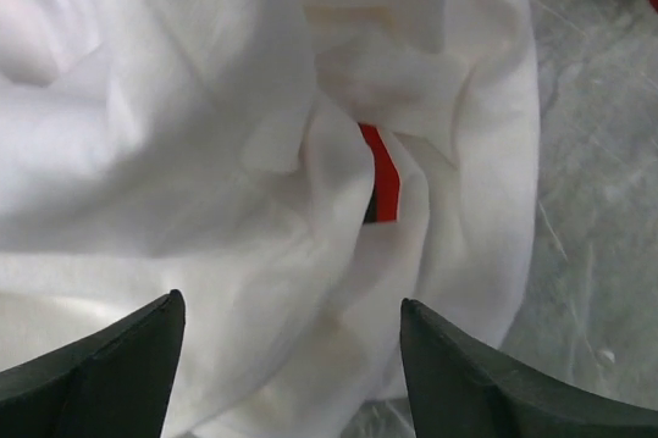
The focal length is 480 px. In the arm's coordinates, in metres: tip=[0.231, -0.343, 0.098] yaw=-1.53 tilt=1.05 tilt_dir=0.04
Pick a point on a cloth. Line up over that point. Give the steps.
Cloth: pixel (142, 132)
Going straight down, the gripper lands at: (292, 310)
Offset right in the image ≈ -0.034 m
Offset up in the image ≈ 0.039 m
Image right, in the arm's axes = (cos(yaw), sin(yaw)) = (cos(-1.53), sin(-1.53)) = (0.041, -0.999)
Image up, in the arm's axes = (-sin(yaw), cos(yaw)) = (0.999, 0.041)
Move = offset right × image right + offset up × image up = -0.034 × (0.041, -0.999) + 0.039 × (0.999, 0.041) = (0.038, 0.036) m
Goal = tip + move = (0.231, -0.343) + (0.038, 0.036) = (0.269, -0.307) m
Length of the move = √(0.038² + 0.036²) = 0.052 m
Lined up before the move (within 0.02 m)? 0.052 ≥ 0.02, so no
